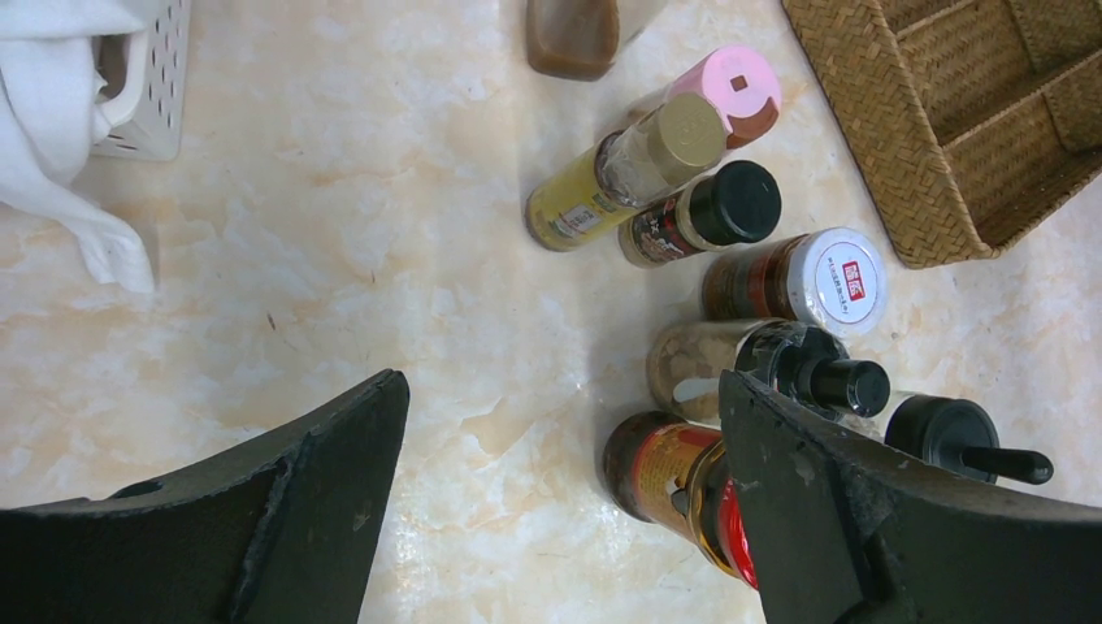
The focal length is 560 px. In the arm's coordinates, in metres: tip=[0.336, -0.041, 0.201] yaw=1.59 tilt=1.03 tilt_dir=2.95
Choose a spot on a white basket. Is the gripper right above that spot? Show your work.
White basket: pixel (143, 111)
Where the gripper would land: (455, 384)
Gap right in the image ≈ -0.137 m
Gap up in the image ≈ 0.107 m
Image right, in the arm's axes = (cos(yaw), sin(yaw)) = (cos(1.59), sin(1.59)) = (-0.019, 1.000)
Image up, in the arm's axes = (-sin(yaw), cos(yaw)) = (-1.000, -0.019)
Move = gap right × image right + gap up × image up = -0.137 × (-0.019, 1.000) + 0.107 × (-1.000, -0.019) = (-0.104, -0.139) m
Goal = tip + move = (0.336, -0.041) + (-0.104, -0.139) = (0.232, -0.180) m
Distance to move = √((-0.104)² + (-0.139)²) = 0.174 m
Lined up (within 0.02 m)? 0.174 ≥ 0.02, so no
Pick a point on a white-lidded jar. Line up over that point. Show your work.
White-lidded jar: pixel (808, 278)
Where the gripper would land: (455, 384)
Gap right in the image ≈ 0.167 m
Gap up in the image ≈ 0.055 m
Image right, in the arm's axes = (cos(yaw), sin(yaw)) = (cos(1.59), sin(1.59)) = (-0.019, 1.000)
Image up, in the arm's axes = (-sin(yaw), cos(yaw)) = (-1.000, -0.019)
Move = gap right × image right + gap up × image up = 0.167 × (-0.019, 1.000) + 0.055 × (-1.000, -0.019) = (-0.058, 0.166) m
Goal = tip + move = (0.336, -0.041) + (-0.058, 0.166) = (0.278, 0.125) m
Distance to move = √((-0.058)² + 0.166²) = 0.176 m
Already lined up (within 0.02 m)? 0.176 ≥ 0.02, so no
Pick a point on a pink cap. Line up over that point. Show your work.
Pink cap: pixel (732, 77)
Where the gripper would land: (455, 384)
Gap right in the image ≈ 0.112 m
Gap up in the image ≈ 0.148 m
Image right, in the arm's axes = (cos(yaw), sin(yaw)) = (cos(1.59), sin(1.59)) = (-0.019, 1.000)
Image up, in the arm's axes = (-sin(yaw), cos(yaw)) = (-1.000, -0.019)
Move = gap right × image right + gap up × image up = 0.112 × (-0.019, 1.000) + 0.148 × (-1.000, -0.019) = (-0.150, 0.109) m
Goal = tip + move = (0.336, -0.041) + (-0.150, 0.109) = (0.186, 0.068) m
Distance to move = √((-0.150)² + 0.109²) = 0.185 m
Already lined up (within 0.02 m)? 0.185 ≥ 0.02, so no
